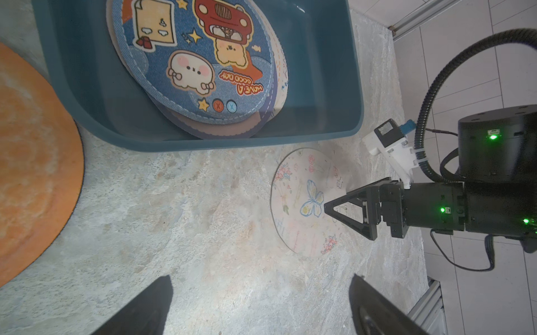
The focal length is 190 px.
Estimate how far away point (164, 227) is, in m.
0.200
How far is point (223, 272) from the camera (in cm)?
23.0
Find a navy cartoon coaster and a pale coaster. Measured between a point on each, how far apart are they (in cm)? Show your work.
Navy cartoon coaster: pixel (196, 48), depth ≈ 21.2 cm
Pale coaster: pixel (308, 183), depth ≈ 31.5 cm
Difference in the image plane ≈ 21.2 cm
Depth difference = 31.5 − 21.2 = 10.3 cm
Distance = √(difference in the image plane² + depth difference²) = √(21.2² + 10.3²) = 23.6 cm
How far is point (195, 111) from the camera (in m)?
0.208
